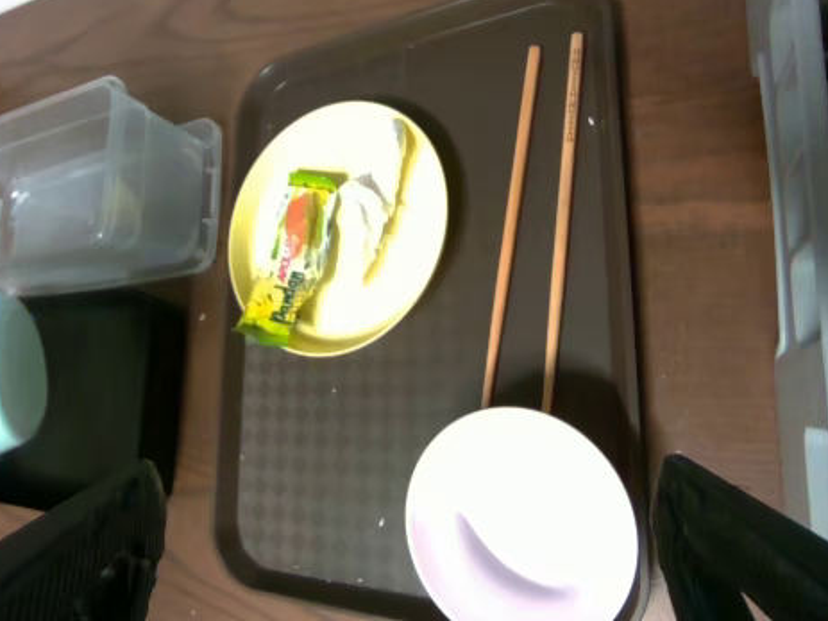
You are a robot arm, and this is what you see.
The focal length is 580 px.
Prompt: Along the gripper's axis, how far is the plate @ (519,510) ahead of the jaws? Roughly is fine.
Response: That'd be 18 cm.

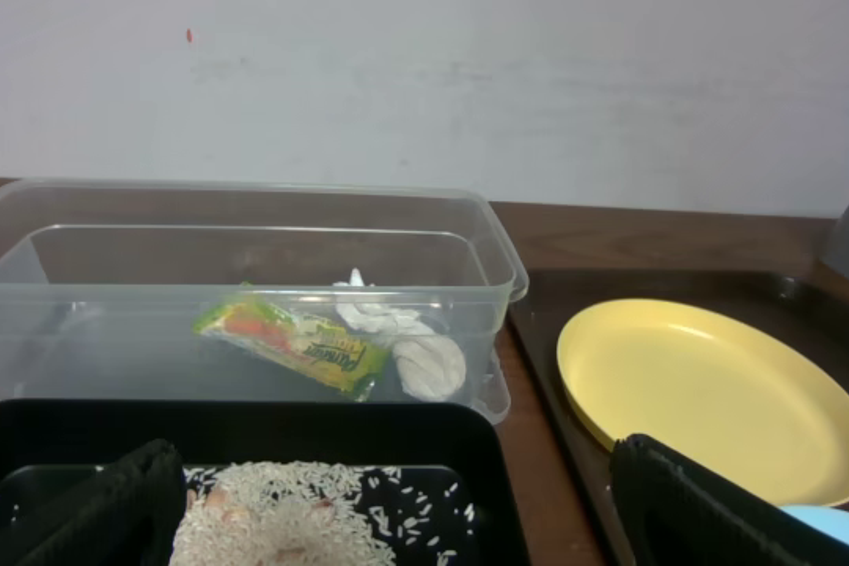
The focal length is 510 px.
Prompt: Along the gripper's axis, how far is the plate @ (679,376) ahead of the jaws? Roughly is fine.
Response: That'd be 22 cm.

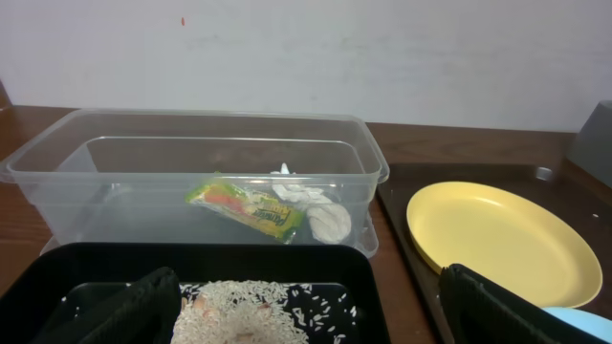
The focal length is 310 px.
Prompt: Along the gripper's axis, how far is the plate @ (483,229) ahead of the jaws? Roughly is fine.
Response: That'd be 22 cm.

